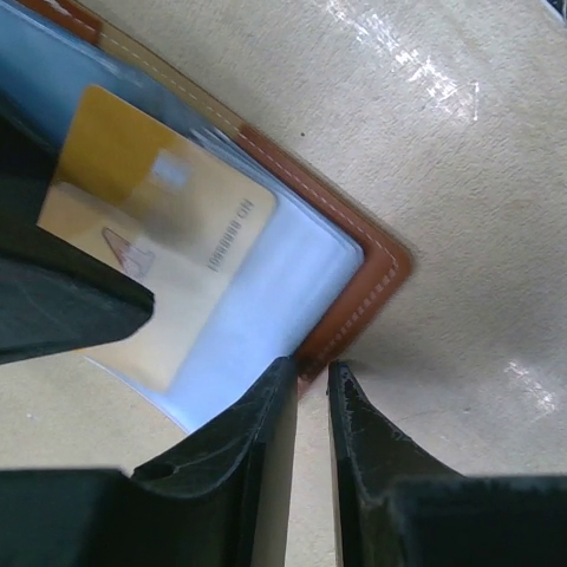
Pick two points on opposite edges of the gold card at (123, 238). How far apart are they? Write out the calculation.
Actual size ≈ 5.6 cm
Edges: (48, 194), (220, 297)
Apparent size = sqrt((220 - 48)^2 + (297 - 194)^2) = 200 px
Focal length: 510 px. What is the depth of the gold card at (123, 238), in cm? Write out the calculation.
Distance = focal length * actual size / apparent size = 510 * 5.6 / 200 = 14.3 cm
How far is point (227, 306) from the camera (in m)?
0.152
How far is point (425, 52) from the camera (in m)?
0.113
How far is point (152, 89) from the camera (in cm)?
13.4
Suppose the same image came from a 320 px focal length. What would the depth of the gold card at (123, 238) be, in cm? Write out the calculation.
Distance = focal length * actual size / apparent size = 320 * 5.6 / 200 = 9.0 cm
